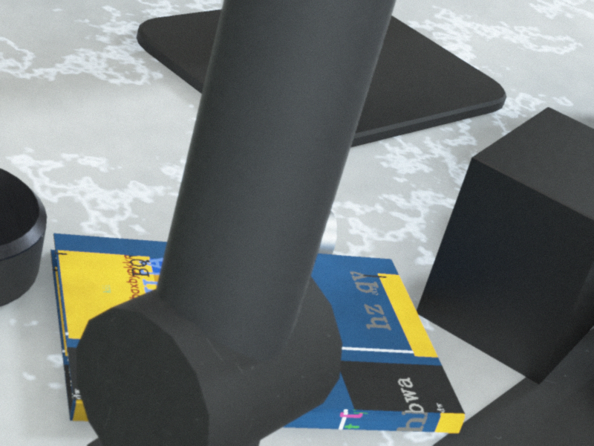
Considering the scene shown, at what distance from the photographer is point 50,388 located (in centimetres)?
54.2

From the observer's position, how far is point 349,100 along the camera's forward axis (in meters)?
0.360

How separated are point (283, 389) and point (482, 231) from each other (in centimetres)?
22.9

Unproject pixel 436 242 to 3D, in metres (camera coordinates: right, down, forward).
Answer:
(0.078, 0.011, 0.721)

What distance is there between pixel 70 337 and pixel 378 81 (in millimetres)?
367

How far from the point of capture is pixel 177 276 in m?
0.395

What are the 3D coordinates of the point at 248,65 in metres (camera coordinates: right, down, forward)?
(-0.013, -0.043, 0.352)

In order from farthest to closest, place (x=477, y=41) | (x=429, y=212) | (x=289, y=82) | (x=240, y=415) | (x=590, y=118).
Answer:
(x=477, y=41), (x=590, y=118), (x=429, y=212), (x=240, y=415), (x=289, y=82)

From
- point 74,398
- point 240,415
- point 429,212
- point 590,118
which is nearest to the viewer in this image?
point 240,415

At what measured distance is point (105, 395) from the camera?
41.6 centimetres

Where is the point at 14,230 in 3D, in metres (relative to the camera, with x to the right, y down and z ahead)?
(-0.124, 0.003, 0.570)

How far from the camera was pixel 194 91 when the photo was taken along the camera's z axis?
31.65 inches

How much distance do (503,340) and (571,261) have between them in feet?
0.191

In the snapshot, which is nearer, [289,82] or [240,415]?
[289,82]

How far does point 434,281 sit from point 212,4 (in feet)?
1.184

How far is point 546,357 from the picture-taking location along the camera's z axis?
62.1 cm

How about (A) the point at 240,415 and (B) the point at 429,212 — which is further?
(B) the point at 429,212

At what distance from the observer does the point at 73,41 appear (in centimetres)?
82.0

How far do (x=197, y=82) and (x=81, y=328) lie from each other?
10.77 inches

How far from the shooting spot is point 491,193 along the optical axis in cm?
60.8

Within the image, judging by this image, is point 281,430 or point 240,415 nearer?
point 240,415

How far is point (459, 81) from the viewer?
35.10 inches

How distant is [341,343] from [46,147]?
12.63 inches
